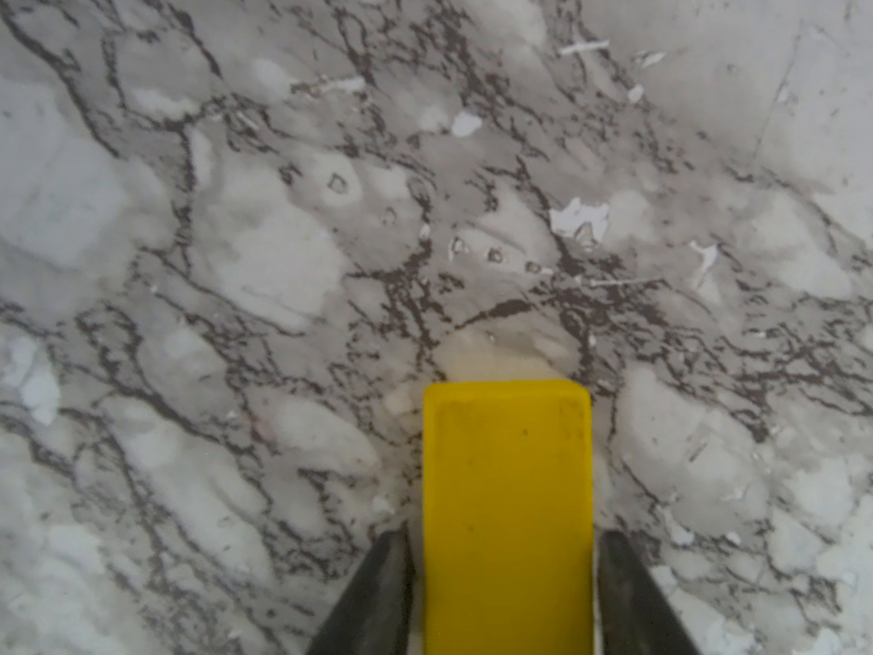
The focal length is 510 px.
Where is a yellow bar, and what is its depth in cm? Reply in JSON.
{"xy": [508, 434], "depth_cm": 8.9}
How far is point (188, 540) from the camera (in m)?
0.095
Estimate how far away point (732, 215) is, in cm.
11.4
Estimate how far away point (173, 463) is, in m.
0.095
